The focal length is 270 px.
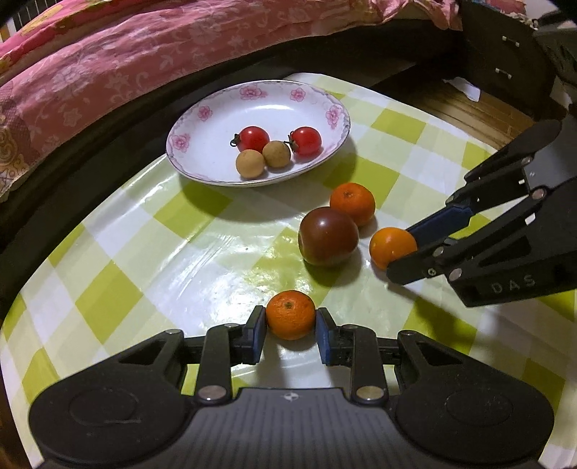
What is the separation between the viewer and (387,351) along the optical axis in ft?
0.322

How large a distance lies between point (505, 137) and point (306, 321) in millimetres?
1110

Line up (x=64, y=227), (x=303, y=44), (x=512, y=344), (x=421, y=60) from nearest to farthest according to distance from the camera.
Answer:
(x=512, y=344)
(x=64, y=227)
(x=303, y=44)
(x=421, y=60)

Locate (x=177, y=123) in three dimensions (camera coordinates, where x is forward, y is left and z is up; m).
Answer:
(0.248, 0.123, 0.138)

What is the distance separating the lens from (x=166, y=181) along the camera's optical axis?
9.70 inches

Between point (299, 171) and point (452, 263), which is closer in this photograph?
point (452, 263)

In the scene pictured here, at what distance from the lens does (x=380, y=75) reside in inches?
21.25

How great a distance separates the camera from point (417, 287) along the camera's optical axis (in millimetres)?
176

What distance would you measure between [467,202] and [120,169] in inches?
12.59

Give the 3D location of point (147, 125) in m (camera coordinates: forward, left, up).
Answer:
(0.241, 0.157, 0.137)

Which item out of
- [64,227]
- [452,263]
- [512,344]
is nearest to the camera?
[452,263]

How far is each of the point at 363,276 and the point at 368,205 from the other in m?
0.052

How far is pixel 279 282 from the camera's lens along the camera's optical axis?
18.7cm

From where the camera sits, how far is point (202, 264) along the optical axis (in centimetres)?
19.7

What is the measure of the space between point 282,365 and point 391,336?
7.2 centimetres

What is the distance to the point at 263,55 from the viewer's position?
29.9 cm

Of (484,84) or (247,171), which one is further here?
(484,84)

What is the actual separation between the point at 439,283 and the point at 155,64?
0.341 m

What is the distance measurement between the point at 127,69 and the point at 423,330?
0.353 m

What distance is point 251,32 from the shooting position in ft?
0.879

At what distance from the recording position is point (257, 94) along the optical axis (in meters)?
0.287

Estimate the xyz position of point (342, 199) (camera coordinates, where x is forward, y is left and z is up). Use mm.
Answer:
(192, -37, 38)

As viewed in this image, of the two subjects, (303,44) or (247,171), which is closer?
(247,171)
